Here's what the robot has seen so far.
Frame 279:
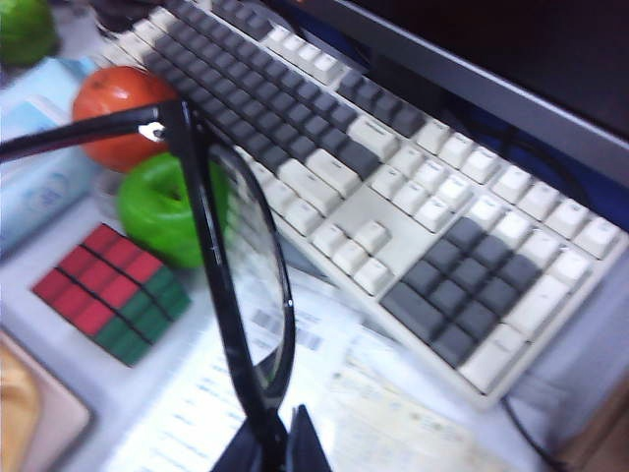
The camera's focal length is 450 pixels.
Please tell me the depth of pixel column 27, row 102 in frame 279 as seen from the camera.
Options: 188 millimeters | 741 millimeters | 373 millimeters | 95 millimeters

373 millimeters

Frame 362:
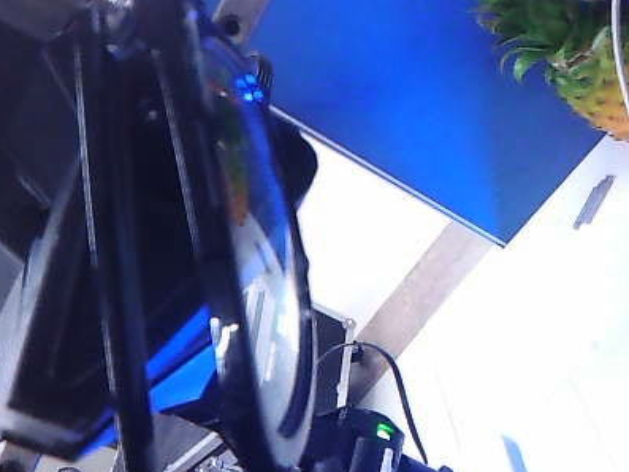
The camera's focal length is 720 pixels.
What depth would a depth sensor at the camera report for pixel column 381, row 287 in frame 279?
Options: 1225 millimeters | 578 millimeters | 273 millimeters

273 millimeters

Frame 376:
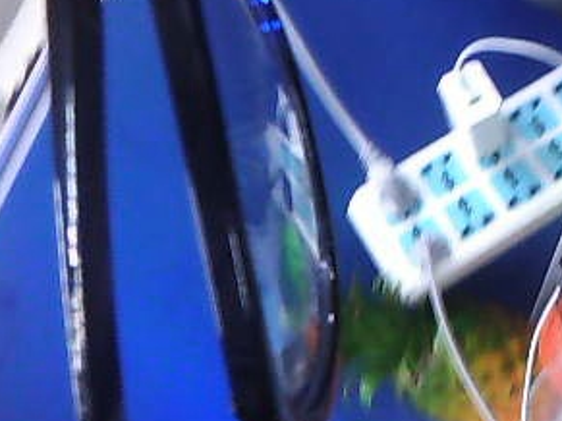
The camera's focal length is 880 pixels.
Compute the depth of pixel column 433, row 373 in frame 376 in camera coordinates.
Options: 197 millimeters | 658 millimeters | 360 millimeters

658 millimeters

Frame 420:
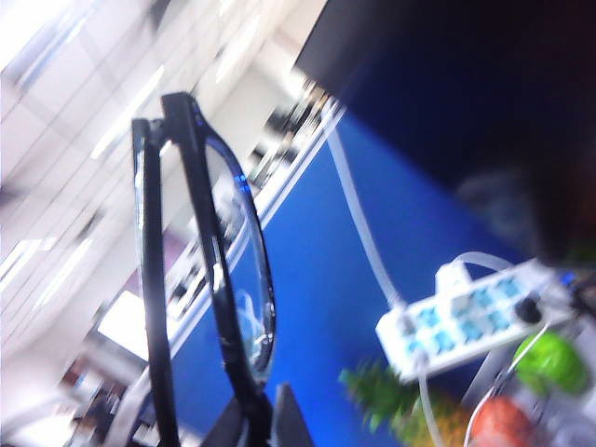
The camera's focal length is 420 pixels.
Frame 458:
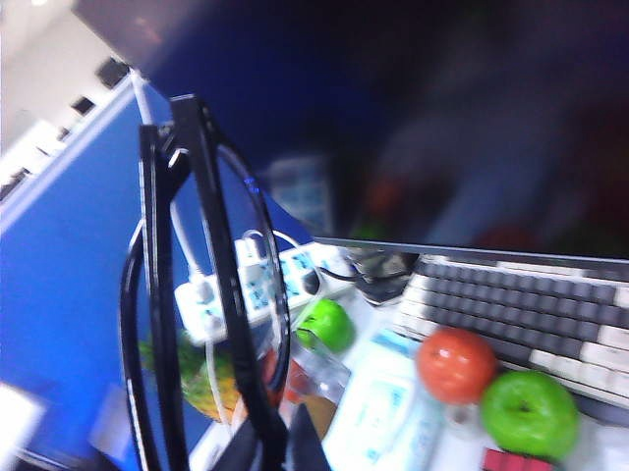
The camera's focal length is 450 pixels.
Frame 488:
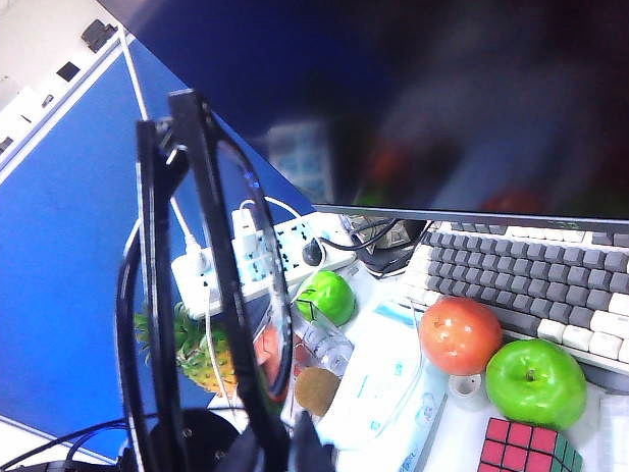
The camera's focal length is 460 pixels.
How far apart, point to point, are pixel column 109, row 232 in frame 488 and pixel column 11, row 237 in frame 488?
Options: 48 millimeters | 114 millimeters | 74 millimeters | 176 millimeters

114 millimeters

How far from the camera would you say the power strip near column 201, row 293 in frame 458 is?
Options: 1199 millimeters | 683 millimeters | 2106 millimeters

683 millimeters

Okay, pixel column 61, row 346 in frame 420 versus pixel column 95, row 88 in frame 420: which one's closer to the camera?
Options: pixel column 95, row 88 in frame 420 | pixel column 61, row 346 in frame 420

pixel column 95, row 88 in frame 420

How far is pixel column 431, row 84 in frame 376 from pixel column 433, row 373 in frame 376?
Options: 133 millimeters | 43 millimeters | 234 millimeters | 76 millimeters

234 millimeters

